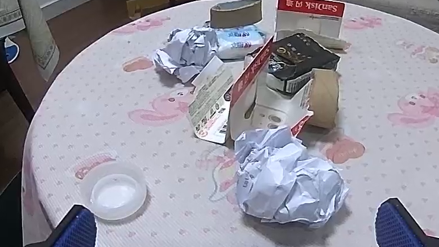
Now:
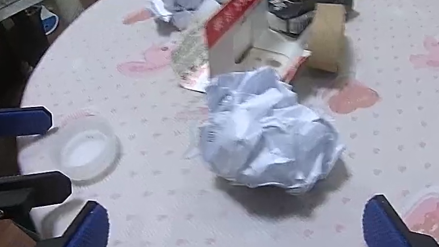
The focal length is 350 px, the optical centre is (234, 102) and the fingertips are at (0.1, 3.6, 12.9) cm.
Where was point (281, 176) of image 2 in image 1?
[308, 213]
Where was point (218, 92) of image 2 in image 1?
[245, 145]
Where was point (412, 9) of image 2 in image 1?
[385, 71]
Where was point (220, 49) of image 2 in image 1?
[238, 106]
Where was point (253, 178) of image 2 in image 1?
[287, 216]
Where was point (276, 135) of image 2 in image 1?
[305, 182]
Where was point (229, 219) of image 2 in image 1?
out of view
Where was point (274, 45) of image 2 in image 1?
[273, 102]
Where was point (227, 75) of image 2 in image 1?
[252, 132]
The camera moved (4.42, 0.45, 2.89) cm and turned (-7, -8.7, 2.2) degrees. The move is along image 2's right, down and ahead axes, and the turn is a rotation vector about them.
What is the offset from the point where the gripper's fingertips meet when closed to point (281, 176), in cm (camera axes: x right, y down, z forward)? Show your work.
Same point in image 1: (308, 213)
Lens distortion: small
Without the rotation = (308, 213) rotated by (7, 8.7, -2.2) degrees = (366, 167)
Shift in x = 366 - 281 = 85 px
Pixels from centre = 366 - 234 = 132 px
Depth = (focal length * move right - pixels from centre * move ahead) / shift = (350 * 4.42 - 132 * 2.89) / 85 = (1547 - 381.48) / 85 = 1165.52 / 85 = 13.7 cm
Right of the camera = (x - centre x) * depth / focal length = (281 - 234) * 13.7 / 350 = 1.8 cm
Down from the camera = (y - centre y) * depth / focal length = (176 - 102) * 13.7 / 350 = 2.9 cm
From the fingertips = (right, down, depth) - fingertips = (1.8, 2.9, 13.7) - (0.1, 3.6, 12.9) = (1.7, -0.7, 0.8) cm
Between the fingers? maybe
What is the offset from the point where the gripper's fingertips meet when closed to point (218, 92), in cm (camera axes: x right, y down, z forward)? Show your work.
Same point in image 1: (245, 145)
Lens distortion: small
Without the rotation = (245, 145) rotated by (7, 8.7, -2.2) degrees = (299, 101)
Shift in x = 299 - 218 = 81 px
Pixels from centre = 299 - 234 = 65 px
Depth = (focal length * move right - pixels from centre * move ahead) / shift = (350 * 4.42 - 65 * 2.89) / 81 = (1547 - 187.85) / 81 = 1359.15 / 81 = 16.8 cm
Right of the camera = (x - centre x) * depth / focal length = (218 - 234) * 16.8 / 350 = -0.8 cm
Down from the camera = (y - centre y) * depth / focal length = (92 - 102) * 16.8 / 350 = -0.5 cm
From the fingertips = (right, down, depth) - fingertips = (-0.8, -0.5, 16.8) - (0.1, 3.6, 12.9) = (-0.9, -4.1, 3.9) cm
Between the fingers? no
